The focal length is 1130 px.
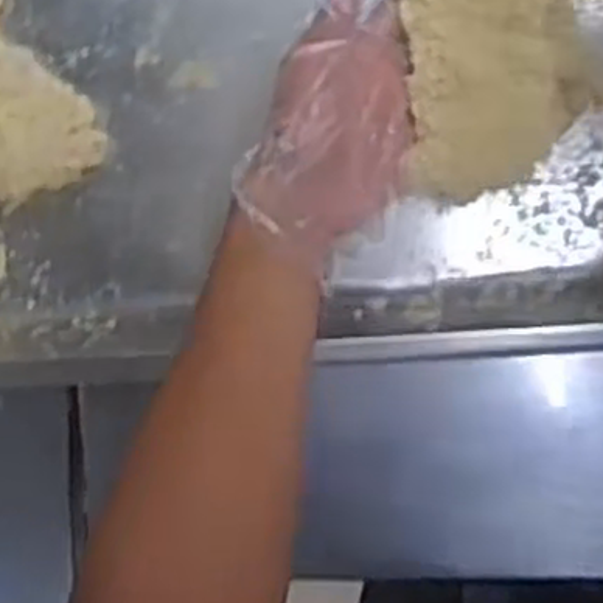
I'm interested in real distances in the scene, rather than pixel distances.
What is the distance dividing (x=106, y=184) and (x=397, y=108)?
0.587 feet

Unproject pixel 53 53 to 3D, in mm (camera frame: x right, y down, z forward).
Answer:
(-147, -147, 652)

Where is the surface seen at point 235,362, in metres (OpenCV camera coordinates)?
(-0.030, 0.027, 0.509)

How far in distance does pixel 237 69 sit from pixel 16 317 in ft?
0.644

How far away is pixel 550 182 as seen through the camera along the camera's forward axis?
641mm

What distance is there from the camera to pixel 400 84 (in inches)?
23.09

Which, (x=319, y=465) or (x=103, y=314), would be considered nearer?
(x=103, y=314)

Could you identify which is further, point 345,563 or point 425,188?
point 345,563

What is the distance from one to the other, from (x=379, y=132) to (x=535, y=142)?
0.267 ft

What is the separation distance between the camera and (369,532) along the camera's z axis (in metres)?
0.756

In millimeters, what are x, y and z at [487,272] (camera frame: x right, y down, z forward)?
(103, -17, 645)

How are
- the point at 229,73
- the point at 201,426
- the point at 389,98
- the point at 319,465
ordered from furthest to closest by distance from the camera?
1. the point at 319,465
2. the point at 229,73
3. the point at 389,98
4. the point at 201,426

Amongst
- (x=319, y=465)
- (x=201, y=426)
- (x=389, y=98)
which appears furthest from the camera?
(x=319, y=465)

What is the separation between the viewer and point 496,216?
64.2 centimetres

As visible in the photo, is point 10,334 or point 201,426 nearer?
point 201,426

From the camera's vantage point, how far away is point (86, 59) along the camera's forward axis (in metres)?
0.650

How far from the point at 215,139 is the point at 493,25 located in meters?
0.170

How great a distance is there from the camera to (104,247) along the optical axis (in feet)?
2.148

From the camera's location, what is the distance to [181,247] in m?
0.659

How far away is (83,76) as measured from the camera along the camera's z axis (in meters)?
0.650

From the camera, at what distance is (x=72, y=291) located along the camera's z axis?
657 mm

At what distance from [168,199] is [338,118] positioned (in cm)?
14.6

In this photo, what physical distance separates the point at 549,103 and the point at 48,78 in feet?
0.908
